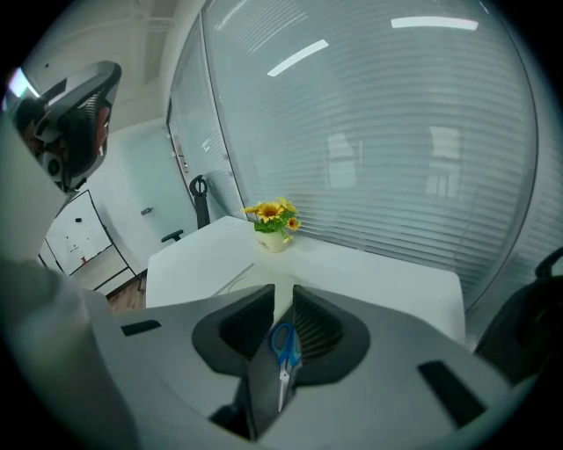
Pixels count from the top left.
Estimate the distance from the camera to the surface at x=274, y=199. -> around 0.552 m
I'd like the distance from the camera to the surface at x=398, y=240. -> around 0.286 m
How far away does the surface at x=180, y=225 sit from the point where this was shot? -> around 1.958 m
Which of the surface at x=343, y=141 and the surface at x=199, y=232 is at the greater distance from the camera? -> the surface at x=199, y=232
Please estimate how far the surface at x=343, y=141 lies from the surface at x=384, y=268. -> around 0.327 m
